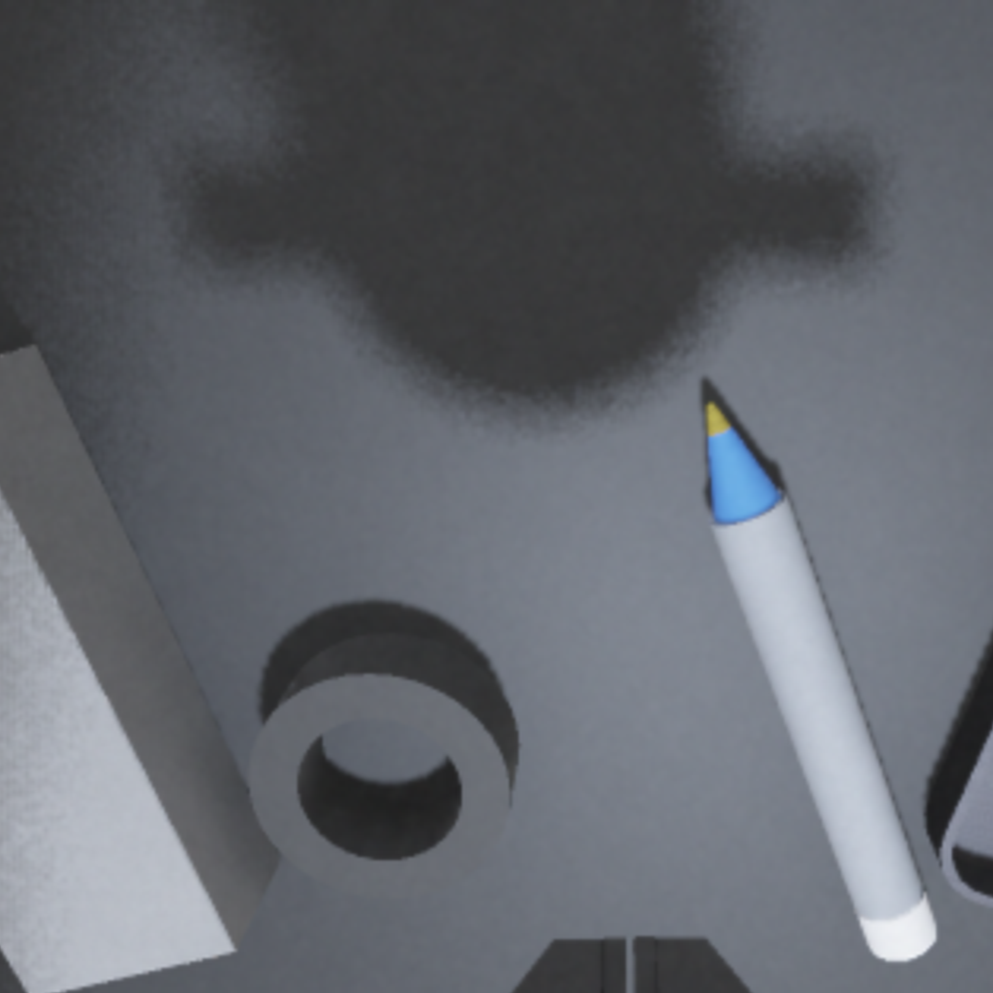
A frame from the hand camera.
Ignoring left-right and up-down, how far ahead of the fingers along the approach axis is the marker in centimeters? Leave out the unit.
9.3
Ignoring left-right and up-down, how far ahead of the fingers along the approach axis is the block in centimeters? Leave out the unit.
7.9
Ignoring left-right and up-down, how far ahead of the fingers along the approach axis is point (x=893, y=513) in centimeters? Leave out the unit.
10.9
Ignoring left-right and up-down, how far ahead of the fingers along the approach axis is point (x=861, y=150) in centimeters? Leave out the unit.
11.0
Please say if the marker is on the left or right of the tool.
right
left or right for the block
left
